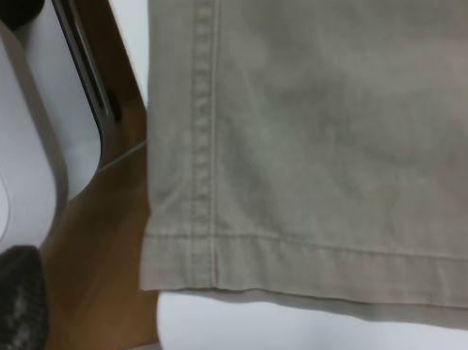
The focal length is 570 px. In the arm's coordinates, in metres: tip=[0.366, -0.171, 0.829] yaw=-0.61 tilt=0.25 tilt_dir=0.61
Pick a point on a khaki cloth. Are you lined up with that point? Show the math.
Khaki cloth: at (350, 81)
Spot straight below the gripper: (236, 173)
Gap right in the picture ≈ 0.044 m
Gap up in the picture ≈ 0.035 m
Picture right, in the arm's axes = (cos(yaw), sin(yaw)) = (cos(-0.61), sin(-0.61)) = (0.820, -0.573)
Picture up, in the arm's axes = (-sin(yaw), cos(yaw)) = (0.573, 0.820)
Move = gap right * picture right + gap up * picture up = 0.044 * (0.820, -0.573) + 0.035 * (0.573, 0.820) = (0.056, 0.003) m
New position = tip + move = (0.366, -0.171) + (0.056, 0.003) = (0.422, -0.168) m
Distance to move = sqrt(0.056^2 + 0.003^2) = 0.056 m
Lined up (within 0.02 m)? 0.056 >= 0.02, so no
